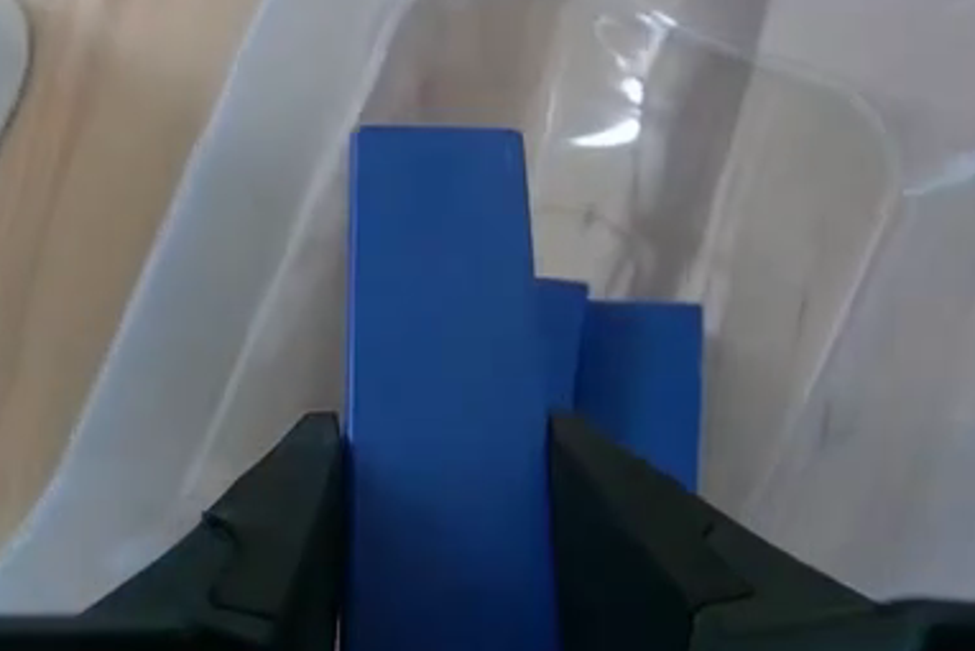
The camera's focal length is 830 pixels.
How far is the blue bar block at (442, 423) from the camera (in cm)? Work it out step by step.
Physical size ≈ 2.3 cm
Edge pixels: (348, 423), (544, 423)
Size in the image = 544 - 348 = 196 px
Depth = focal length × physical size / size in the image = 830 × 2.3 / 196 = 9.7 cm
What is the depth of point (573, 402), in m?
0.162
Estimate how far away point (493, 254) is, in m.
0.107
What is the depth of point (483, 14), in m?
0.196
